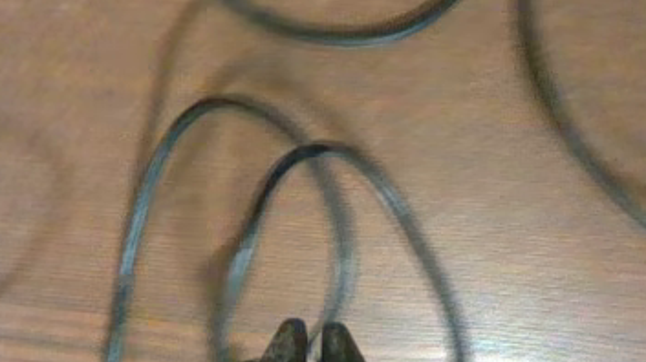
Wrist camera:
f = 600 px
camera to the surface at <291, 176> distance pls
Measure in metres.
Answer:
0.269 metres
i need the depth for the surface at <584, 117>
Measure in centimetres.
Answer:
27.0 centimetres
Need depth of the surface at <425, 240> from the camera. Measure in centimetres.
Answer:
27.5 centimetres
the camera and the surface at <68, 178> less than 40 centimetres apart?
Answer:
yes
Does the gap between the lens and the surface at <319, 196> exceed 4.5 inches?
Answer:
yes
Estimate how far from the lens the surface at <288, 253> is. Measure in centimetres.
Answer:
27.4 centimetres
